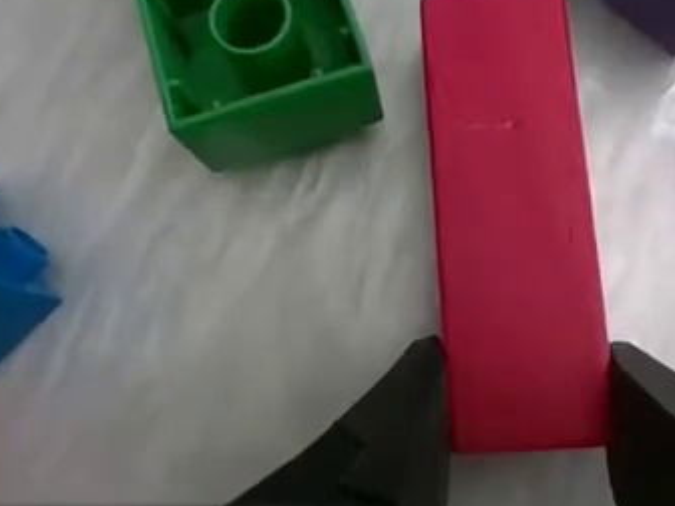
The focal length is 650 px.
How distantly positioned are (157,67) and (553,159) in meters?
0.061

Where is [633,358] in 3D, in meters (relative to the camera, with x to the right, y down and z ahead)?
(0.044, 0.016, 0.090)

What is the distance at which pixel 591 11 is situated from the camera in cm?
11.8

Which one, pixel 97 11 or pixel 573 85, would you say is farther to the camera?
pixel 97 11

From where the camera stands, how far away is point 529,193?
0.322 ft

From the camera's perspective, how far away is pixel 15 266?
0.363 ft

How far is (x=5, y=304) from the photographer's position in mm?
110

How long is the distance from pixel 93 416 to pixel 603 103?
10.4 cm

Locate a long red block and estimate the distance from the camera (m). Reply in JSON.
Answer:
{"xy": [513, 207], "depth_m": 0.098}

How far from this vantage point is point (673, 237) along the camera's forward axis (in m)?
0.106

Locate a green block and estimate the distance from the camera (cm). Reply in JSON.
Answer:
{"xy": [248, 27], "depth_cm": 11.1}

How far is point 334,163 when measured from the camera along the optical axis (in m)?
0.119

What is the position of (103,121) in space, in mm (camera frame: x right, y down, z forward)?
(-41, -24, 128)

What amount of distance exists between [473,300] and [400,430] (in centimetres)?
3.0

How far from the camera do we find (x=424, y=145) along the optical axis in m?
0.117

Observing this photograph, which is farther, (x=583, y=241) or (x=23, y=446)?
(x=23, y=446)

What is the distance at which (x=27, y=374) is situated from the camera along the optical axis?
0.119 meters

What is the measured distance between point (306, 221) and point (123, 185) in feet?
0.110
